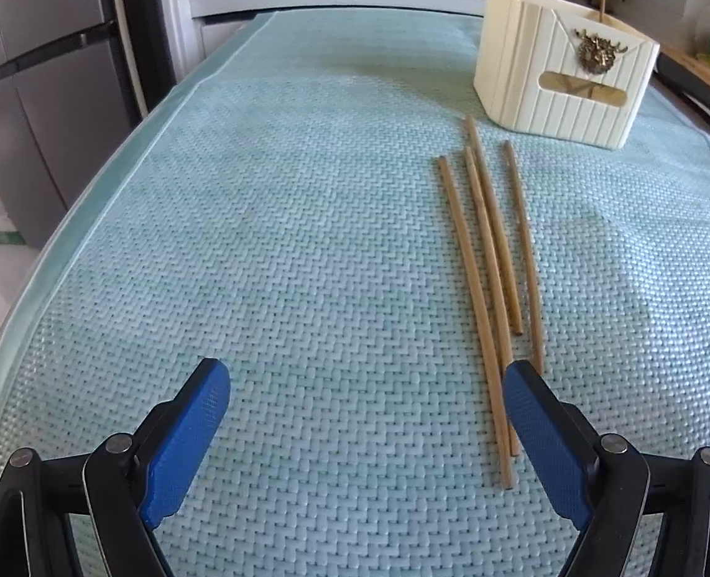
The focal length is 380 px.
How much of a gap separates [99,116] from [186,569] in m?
1.043

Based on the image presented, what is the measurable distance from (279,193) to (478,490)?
8.42 inches

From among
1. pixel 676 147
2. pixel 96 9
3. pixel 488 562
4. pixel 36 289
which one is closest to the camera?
pixel 488 562

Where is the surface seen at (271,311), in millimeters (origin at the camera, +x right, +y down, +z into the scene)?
(-43, 12, 194)

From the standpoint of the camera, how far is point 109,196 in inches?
10.09

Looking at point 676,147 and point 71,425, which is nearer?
point 71,425

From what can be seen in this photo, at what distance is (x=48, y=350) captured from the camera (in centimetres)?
16.7

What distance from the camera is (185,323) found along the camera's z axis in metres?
0.188

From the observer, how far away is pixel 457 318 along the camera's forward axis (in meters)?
0.192

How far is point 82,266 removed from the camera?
0.210 meters

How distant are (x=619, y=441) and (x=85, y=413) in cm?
21.1

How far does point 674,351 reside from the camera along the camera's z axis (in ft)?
0.556

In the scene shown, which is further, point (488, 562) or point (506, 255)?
point (506, 255)

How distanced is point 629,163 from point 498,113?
0.142 metres

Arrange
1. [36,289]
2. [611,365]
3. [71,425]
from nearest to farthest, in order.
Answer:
[71,425] < [611,365] < [36,289]

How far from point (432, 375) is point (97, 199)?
10.98 inches

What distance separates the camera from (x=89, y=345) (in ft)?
0.569

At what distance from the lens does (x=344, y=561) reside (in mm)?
119

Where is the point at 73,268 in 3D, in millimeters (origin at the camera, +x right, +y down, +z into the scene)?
(-190, -10, 208)

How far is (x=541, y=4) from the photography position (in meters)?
0.297

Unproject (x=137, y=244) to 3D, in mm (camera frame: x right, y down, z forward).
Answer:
(-144, -27, 224)

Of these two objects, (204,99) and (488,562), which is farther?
(204,99)

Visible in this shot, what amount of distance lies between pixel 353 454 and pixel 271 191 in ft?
0.595
